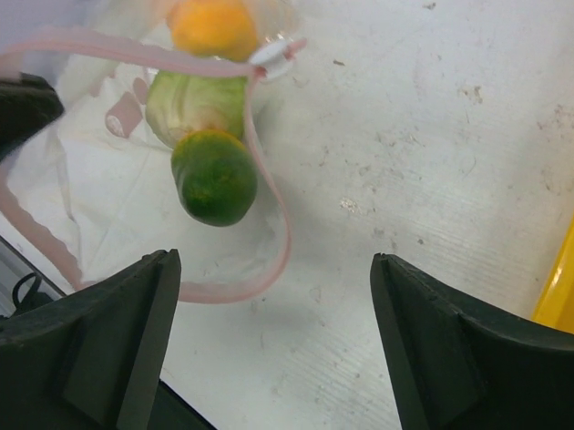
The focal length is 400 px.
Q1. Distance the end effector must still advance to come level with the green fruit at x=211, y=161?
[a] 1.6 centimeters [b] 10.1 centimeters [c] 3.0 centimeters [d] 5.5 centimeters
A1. b

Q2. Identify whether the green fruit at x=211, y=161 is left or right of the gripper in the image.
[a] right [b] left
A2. b

